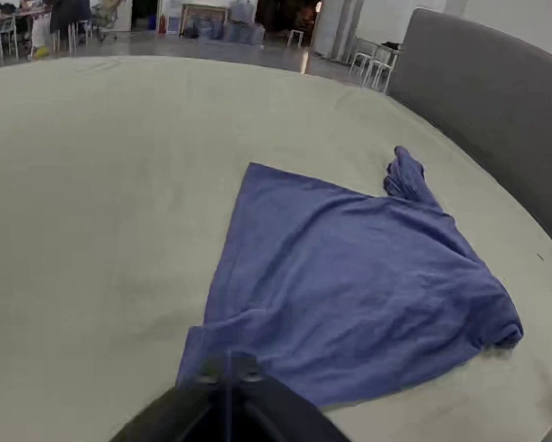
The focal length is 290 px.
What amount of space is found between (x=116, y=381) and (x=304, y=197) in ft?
1.11

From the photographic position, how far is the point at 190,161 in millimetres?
451

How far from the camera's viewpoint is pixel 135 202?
0.35 m

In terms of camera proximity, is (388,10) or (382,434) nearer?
(382,434)

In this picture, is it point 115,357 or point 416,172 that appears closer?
point 115,357

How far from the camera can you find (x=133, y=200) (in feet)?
1.14

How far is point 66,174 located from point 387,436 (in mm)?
517

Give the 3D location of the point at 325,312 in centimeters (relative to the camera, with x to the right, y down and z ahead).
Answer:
(5.3, 9.3, 28.9)

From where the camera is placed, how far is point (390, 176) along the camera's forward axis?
552 millimetres

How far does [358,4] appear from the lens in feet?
16.74

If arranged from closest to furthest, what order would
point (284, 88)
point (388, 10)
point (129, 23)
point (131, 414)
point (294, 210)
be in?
point (131, 414)
point (294, 210)
point (284, 88)
point (129, 23)
point (388, 10)

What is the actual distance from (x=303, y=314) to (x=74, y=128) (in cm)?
53.5

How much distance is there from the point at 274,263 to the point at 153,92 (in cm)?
61.9

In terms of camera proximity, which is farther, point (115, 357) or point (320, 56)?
point (320, 56)

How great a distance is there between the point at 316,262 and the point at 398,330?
0.400ft

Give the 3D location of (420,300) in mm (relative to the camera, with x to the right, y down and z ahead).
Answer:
(177, 92, 319)

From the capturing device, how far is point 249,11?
207.15 inches

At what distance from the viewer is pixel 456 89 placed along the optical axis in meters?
0.98

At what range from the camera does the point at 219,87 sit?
80.2 centimetres

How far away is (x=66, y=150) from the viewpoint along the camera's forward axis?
1.313 feet

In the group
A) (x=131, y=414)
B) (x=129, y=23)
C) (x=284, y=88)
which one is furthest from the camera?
(x=129, y=23)

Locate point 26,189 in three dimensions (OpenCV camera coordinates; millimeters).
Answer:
(-352, -48, 308)

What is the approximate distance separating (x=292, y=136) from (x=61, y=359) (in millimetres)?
575
